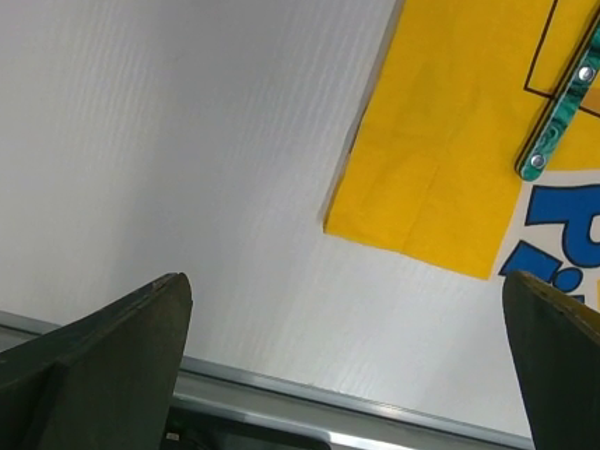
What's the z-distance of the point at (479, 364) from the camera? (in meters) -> 0.327
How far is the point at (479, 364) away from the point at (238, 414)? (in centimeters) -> 15.0
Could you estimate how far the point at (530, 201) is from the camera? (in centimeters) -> 27.9
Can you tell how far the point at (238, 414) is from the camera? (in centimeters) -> 33.7
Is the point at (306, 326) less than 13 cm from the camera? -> no
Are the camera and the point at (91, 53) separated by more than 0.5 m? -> no
